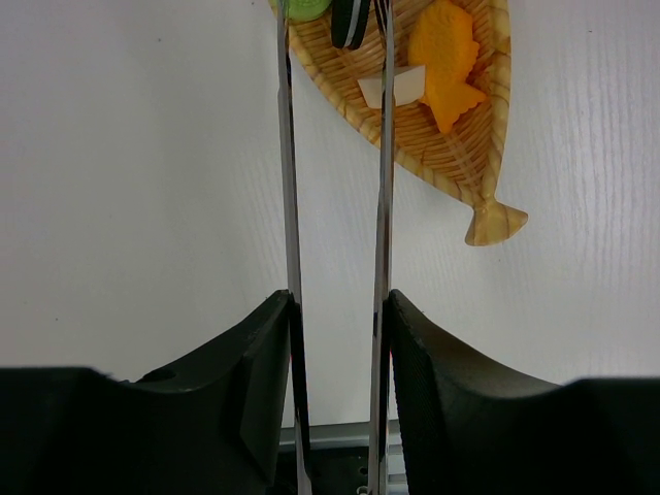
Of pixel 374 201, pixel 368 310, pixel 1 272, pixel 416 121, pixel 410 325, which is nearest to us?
pixel 410 325

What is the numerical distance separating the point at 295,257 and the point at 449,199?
111mm

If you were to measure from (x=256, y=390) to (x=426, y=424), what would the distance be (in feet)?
0.123

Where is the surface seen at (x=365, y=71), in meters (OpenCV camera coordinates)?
(0.017, -0.100, 0.228)

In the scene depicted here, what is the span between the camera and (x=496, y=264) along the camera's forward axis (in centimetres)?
26.2

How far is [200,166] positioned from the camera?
10.84 inches

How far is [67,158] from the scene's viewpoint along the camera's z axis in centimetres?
29.0

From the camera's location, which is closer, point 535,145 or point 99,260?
point 535,145

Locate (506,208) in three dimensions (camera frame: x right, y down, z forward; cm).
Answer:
(8.6, -2.0, 20.0)

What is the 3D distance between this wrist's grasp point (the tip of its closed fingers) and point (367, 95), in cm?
12.1

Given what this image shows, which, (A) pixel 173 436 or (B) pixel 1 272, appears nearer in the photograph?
(A) pixel 173 436

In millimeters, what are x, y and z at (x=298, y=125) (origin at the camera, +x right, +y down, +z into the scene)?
(-23, -78, 255)

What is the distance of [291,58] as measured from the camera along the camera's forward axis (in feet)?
0.800

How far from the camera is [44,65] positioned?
10.71 inches

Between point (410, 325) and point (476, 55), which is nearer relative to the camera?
point (410, 325)

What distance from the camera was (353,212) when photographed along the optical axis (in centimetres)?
26.7

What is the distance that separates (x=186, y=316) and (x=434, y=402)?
281 mm

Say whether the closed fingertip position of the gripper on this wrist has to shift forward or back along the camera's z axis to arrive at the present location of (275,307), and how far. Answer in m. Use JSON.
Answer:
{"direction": "back", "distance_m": 0.024}

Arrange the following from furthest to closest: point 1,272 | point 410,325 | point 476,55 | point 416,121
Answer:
point 1,272
point 416,121
point 476,55
point 410,325

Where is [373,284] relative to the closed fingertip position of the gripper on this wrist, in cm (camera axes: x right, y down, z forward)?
(2.6, 0.6, 13.2)

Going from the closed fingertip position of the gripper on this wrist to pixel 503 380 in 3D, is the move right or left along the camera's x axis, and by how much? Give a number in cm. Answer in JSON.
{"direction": "right", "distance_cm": 2.8}

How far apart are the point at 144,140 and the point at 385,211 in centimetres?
17.2

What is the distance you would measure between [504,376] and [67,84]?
32.4 centimetres

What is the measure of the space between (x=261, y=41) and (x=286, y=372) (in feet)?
0.665

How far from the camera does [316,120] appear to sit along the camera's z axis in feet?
0.829

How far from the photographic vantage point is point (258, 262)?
29.1cm

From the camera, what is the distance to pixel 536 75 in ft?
0.737
